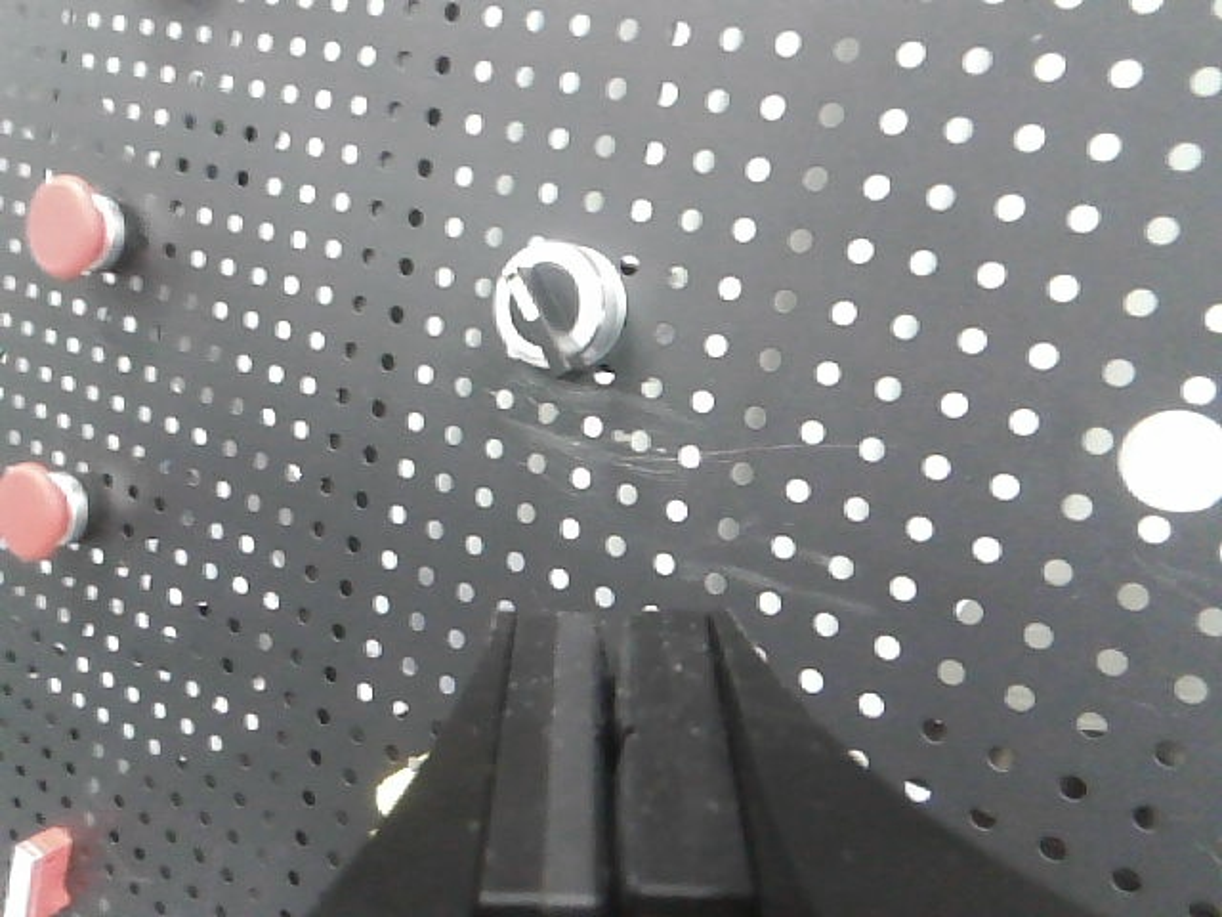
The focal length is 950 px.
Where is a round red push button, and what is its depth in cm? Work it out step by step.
Location: (73, 224)
Edge pixels: (74, 176), (74, 277)
Span in the image = 277 - 176 = 101 px
Actual span ~ 3.7 cm
Distance = focal length * actual span / span in the image = 950 * 3.7 / 101 = 34.8 cm
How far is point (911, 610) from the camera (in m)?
0.248
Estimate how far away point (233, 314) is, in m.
0.355
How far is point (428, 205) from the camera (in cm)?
31.2
